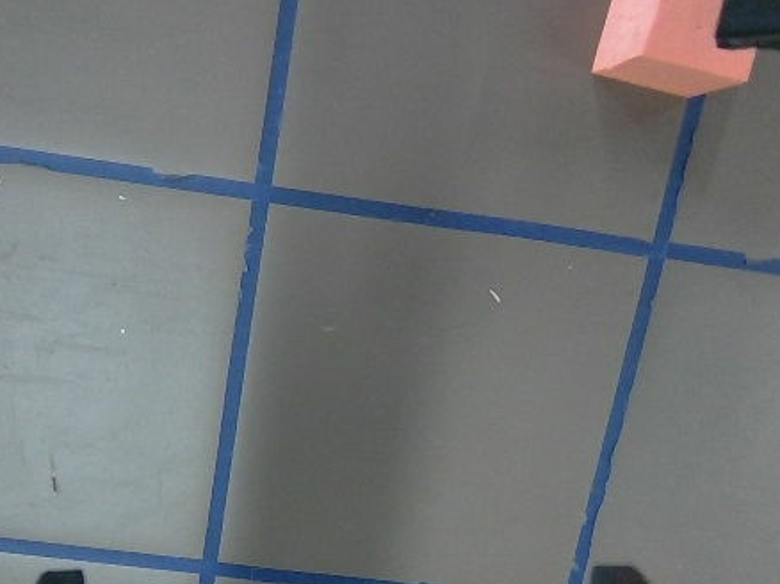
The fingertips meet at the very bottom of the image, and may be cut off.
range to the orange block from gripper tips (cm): 37
